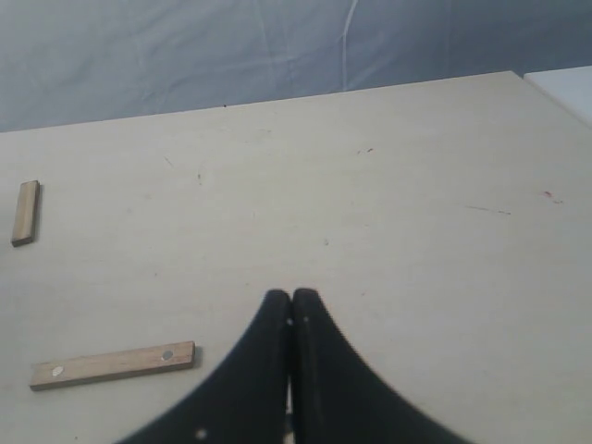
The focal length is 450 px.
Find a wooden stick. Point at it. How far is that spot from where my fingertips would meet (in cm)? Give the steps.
Where the fingertips would meet: at (292, 324), depth ≈ 12.0 cm
Wooden stick: at (173, 356), depth ≈ 32.4 cm
Forward = object depth - fingertip depth = 32.4 - 12.0 = 20.4 cm
Right of the fingertips ≈ -8.5 cm
Down from the fingertips ≈ 7.6 cm
Total distance = √(forward² + right² + down²) = √(20.4² + (-8.5)² + 7.6²) = 23.4 cm
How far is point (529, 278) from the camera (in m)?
0.36
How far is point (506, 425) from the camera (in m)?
0.27
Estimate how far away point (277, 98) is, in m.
0.88
